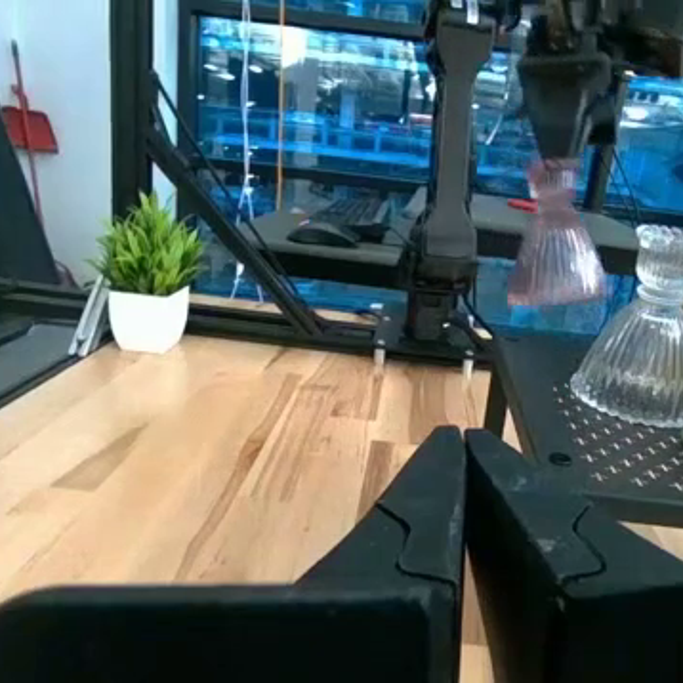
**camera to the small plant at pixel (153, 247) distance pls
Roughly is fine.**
It's 66 centimeters away.

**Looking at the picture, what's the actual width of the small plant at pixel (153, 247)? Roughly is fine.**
Close to 11 centimeters.

